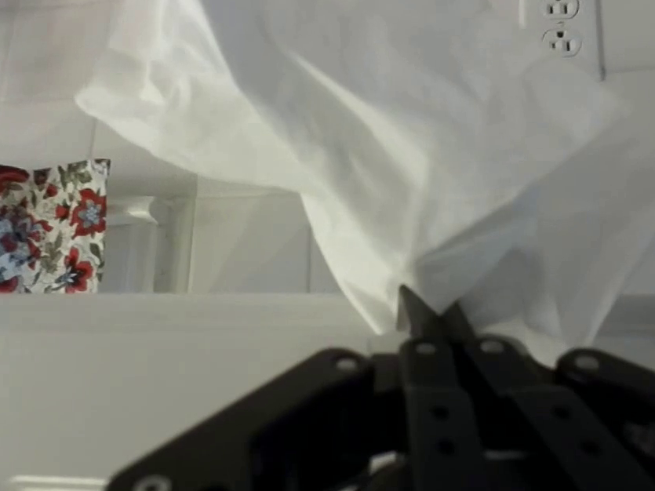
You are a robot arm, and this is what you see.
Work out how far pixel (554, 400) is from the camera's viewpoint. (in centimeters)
Approximately 10.0cm.
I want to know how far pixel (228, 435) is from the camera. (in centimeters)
Pixel (228, 435) sits about 9.7cm away.
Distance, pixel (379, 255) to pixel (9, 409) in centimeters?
I'd say 13.4cm.
